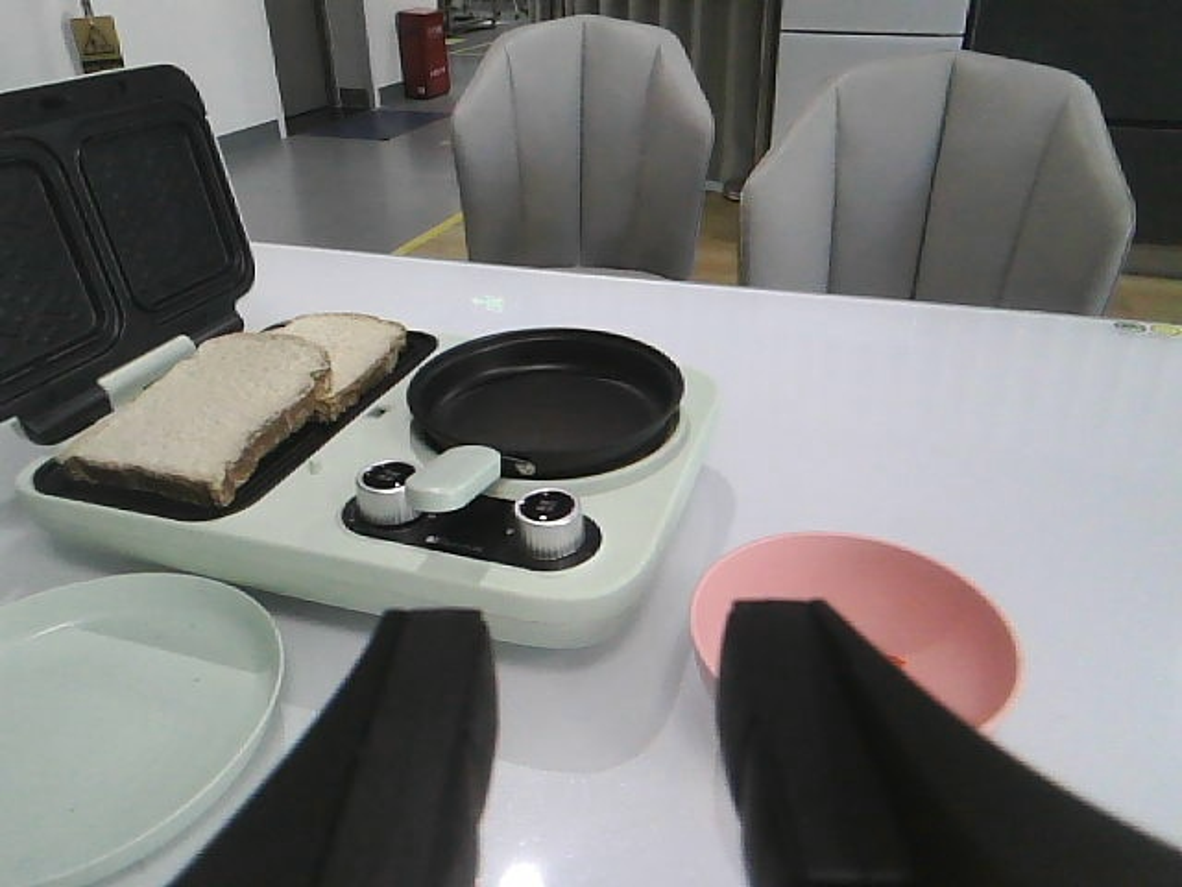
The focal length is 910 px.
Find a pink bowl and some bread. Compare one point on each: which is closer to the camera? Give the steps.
Pink bowl: at (913, 608), depth ≈ 42.2 cm
Bread: at (191, 438), depth ≈ 48.6 cm
Compare the depths: 42.2 < 48.6
Closer to the camera: pink bowl
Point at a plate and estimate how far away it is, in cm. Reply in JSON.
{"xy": [141, 679], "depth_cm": 43.6}
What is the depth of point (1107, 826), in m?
0.070
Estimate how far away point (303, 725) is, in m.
0.416
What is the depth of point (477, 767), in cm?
9.3
